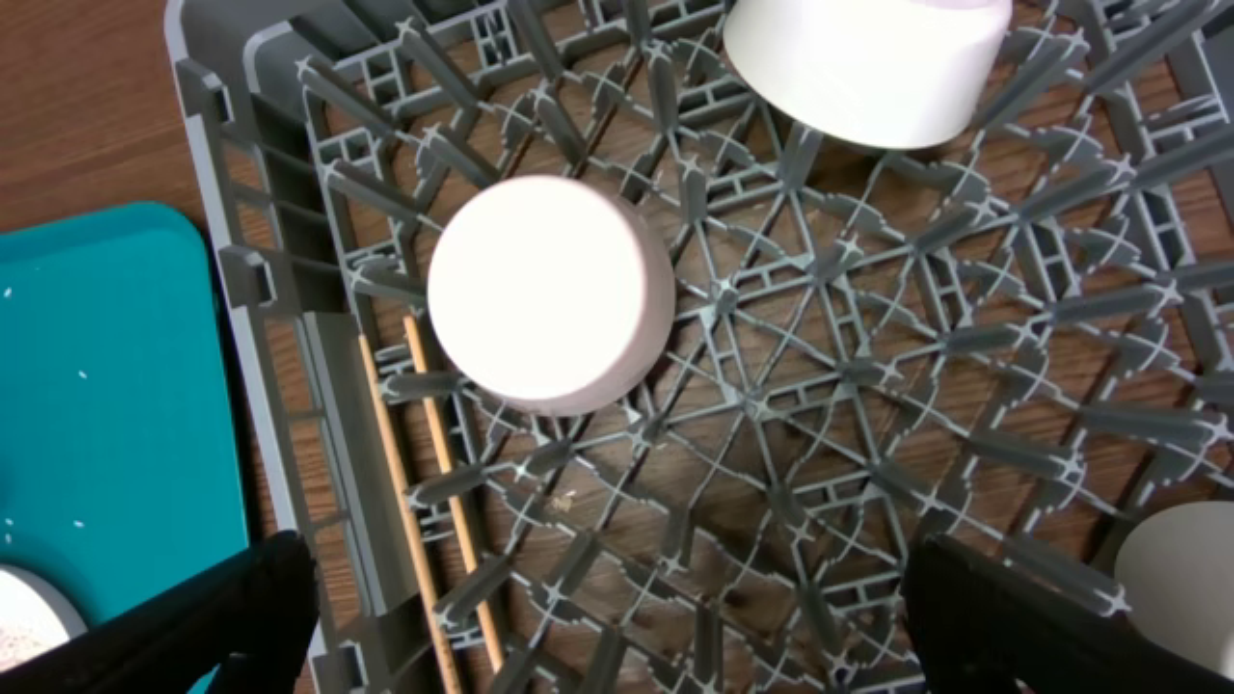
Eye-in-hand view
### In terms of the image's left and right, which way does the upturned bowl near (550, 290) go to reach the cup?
right

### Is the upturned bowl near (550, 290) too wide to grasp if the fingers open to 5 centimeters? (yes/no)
Yes.

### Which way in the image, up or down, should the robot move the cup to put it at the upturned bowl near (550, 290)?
down

